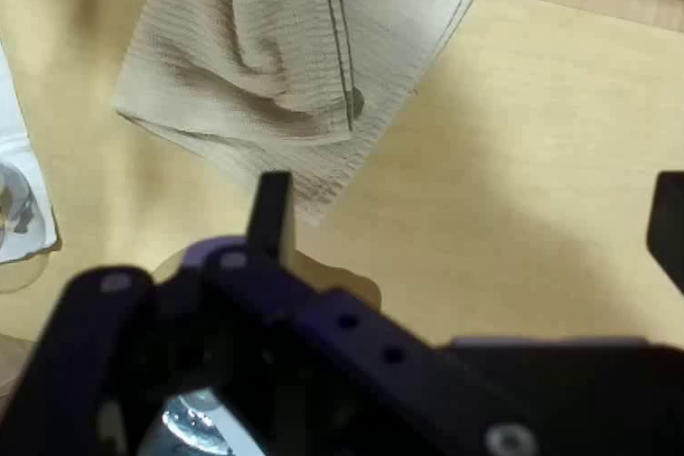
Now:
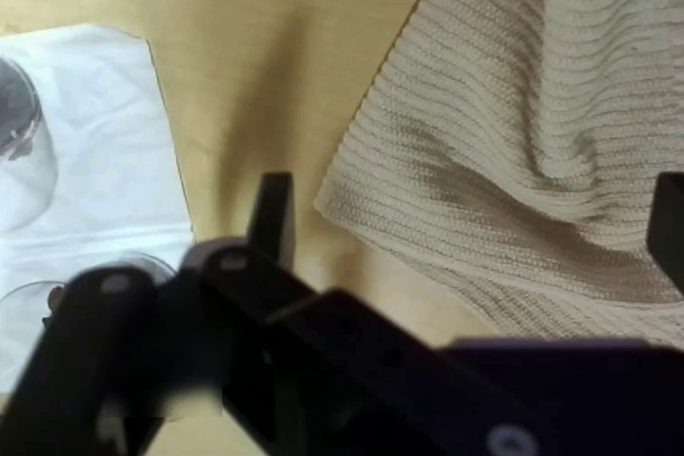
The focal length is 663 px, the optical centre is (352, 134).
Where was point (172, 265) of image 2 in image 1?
[16, 165]
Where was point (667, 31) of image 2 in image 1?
out of view
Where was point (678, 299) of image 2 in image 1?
[323, 127]
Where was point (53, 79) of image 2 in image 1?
out of view
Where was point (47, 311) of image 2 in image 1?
out of view
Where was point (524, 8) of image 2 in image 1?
out of view
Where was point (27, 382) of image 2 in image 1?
on the gripper
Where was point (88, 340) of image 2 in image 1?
on the gripper
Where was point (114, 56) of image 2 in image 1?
out of view
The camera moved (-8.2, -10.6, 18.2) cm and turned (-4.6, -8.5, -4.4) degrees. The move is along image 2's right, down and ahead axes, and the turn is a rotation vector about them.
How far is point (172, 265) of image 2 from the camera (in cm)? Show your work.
Same point in image 1: (16, 165)
Lens distortion: small
Without the rotation = (16, 165) rotated by (4.6, 8.5, 4.4) degrees = (132, 91)
Shift in y = 91 - 265 = -174 px
Pixels from centre = 91 - 134 = -43 px
Depth = (focal length * move down - pixels from centre * move ahead) / shift = (663 * (-10.6) - (-43) * 18.2) / (-174) = (-7027.8 - (-782.6)) / (-174) = -6245.2 / (-174) = 35.9 cm
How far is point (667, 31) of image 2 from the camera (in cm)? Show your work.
Same point in image 1: out of view, so can't triangulate
Estimated depth: about 27.0 cm
